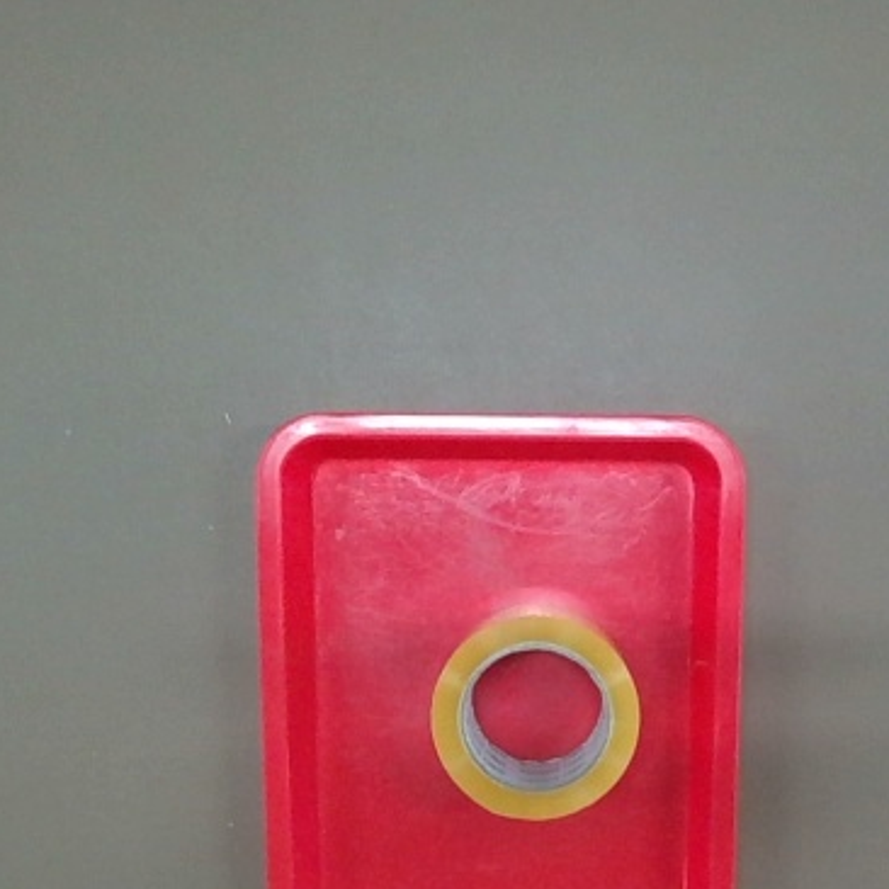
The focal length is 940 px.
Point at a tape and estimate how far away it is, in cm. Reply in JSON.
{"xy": [523, 788], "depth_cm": 50.8}
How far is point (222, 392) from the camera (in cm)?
53.1
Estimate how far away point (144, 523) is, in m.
0.538
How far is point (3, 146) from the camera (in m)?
0.514
